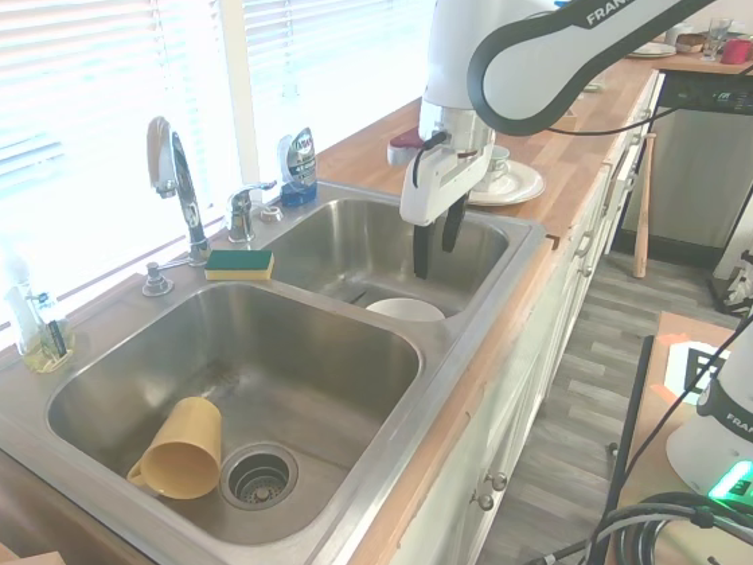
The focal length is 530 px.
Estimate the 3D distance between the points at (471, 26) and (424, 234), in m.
0.239
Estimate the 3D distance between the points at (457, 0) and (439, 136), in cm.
13.7
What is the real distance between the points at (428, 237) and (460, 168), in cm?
9.5
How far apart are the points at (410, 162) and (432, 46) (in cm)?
12.6
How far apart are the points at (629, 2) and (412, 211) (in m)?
0.279
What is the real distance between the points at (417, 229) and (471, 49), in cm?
21.4
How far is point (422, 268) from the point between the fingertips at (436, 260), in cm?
5.1
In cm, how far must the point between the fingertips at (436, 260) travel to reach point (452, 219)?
6.2
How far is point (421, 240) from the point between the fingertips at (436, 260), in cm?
8.1
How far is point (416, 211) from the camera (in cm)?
61.3
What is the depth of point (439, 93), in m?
0.597
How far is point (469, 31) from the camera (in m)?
0.550
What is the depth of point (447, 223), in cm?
75.8
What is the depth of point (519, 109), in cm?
48.1
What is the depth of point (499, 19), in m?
0.547
